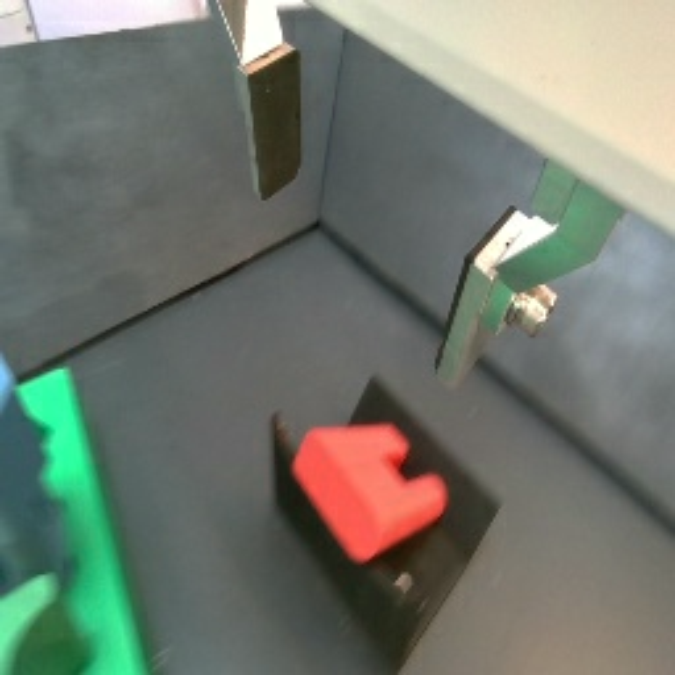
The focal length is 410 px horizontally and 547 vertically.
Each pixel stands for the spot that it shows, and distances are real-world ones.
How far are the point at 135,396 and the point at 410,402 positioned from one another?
0.796ft

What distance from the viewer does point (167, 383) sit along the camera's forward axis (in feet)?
1.210

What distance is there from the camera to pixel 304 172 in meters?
0.519

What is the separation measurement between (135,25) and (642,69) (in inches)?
41.72

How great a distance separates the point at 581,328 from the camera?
367 mm

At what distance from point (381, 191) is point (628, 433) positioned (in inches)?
12.14

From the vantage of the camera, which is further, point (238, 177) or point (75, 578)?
point (238, 177)

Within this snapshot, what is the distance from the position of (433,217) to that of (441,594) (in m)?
0.294

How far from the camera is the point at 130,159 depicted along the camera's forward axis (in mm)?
409

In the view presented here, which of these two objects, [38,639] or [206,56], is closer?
[38,639]

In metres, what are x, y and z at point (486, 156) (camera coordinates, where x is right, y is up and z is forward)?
(0.167, 0.147, 0.437)

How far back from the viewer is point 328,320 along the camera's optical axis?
0.434 m

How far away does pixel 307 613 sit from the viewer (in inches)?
10.51

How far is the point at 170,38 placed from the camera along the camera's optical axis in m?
0.438

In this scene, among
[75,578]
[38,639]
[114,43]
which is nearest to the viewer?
[38,639]

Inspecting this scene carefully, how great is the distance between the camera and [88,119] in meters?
0.391

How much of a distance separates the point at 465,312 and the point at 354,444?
6.17 inches

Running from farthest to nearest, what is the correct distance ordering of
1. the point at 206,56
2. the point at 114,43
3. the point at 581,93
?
the point at 206,56 → the point at 114,43 → the point at 581,93

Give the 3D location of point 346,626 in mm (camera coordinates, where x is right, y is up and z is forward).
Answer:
(11, -138, 264)

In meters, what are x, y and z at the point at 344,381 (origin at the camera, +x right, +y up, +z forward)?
(0.014, -0.028, 0.386)

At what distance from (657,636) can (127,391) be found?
42.0 centimetres

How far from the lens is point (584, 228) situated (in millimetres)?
87

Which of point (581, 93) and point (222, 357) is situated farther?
point (222, 357)
